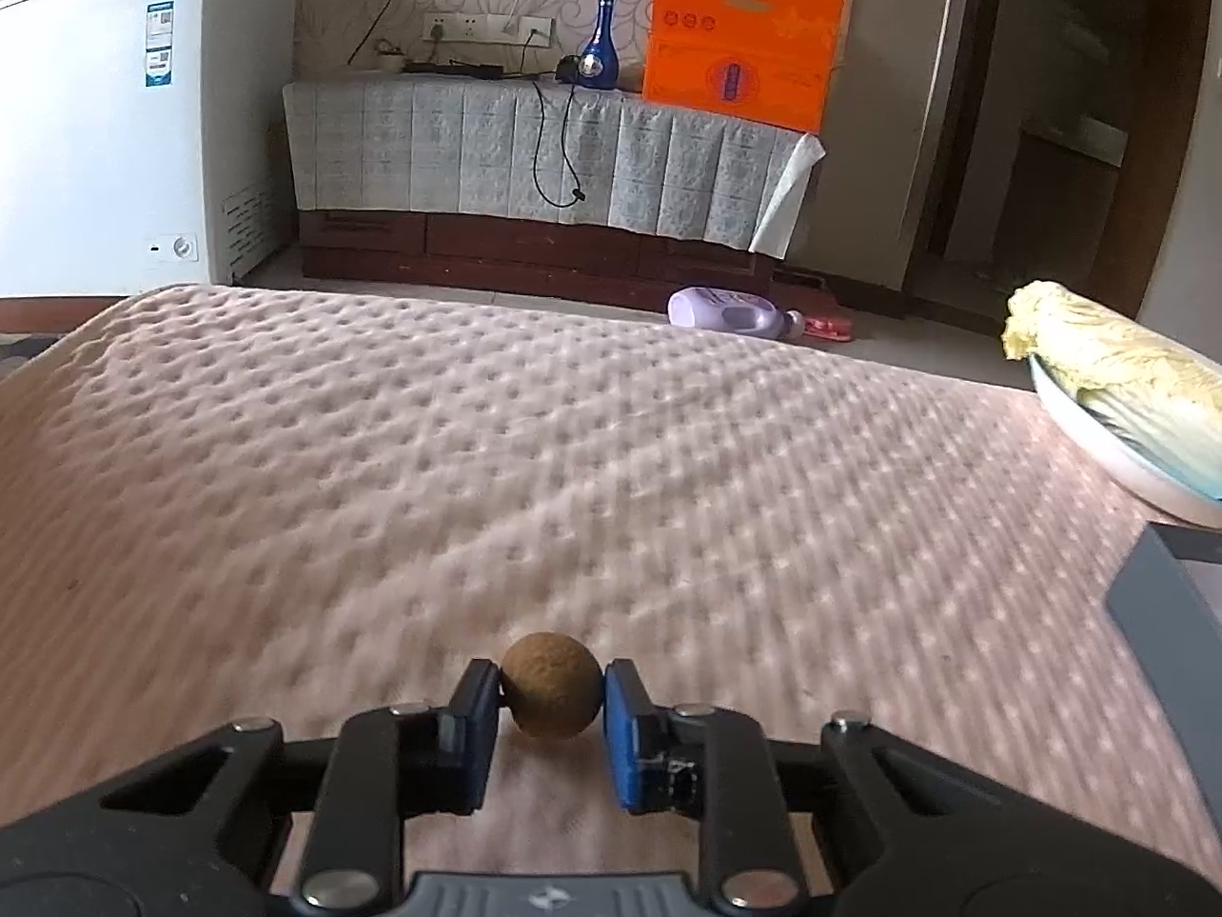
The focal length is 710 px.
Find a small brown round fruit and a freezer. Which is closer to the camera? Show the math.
Small brown round fruit: pixel (552, 696), depth ≈ 14.1 cm
Freezer: pixel (108, 115), depth ≈ 115.4 cm
Depths: 14.1 < 115.4
Answer: small brown round fruit
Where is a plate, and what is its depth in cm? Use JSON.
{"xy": [1126, 468], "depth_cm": 29.3}
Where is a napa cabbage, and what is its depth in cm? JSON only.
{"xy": [1145, 382], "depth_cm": 31.2}
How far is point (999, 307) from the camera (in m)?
2.307
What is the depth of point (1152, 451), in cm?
32.3
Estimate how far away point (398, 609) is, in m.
0.201
